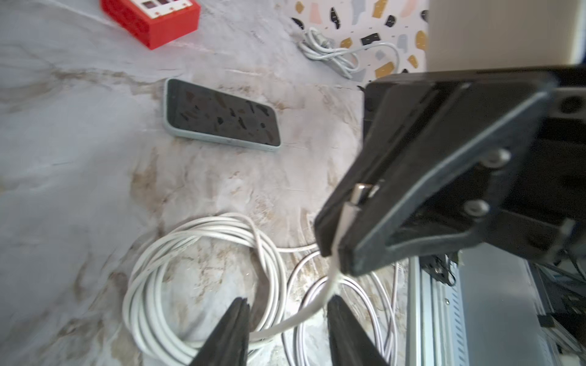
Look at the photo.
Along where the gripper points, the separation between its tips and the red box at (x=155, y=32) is 24.2 centimeters.
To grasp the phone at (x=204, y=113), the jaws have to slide left.
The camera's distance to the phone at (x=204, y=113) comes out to 24.9 centimeters.
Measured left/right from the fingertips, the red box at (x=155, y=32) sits 16.3 centimeters to the left.
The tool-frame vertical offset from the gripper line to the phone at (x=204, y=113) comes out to 5.4 centimeters up.
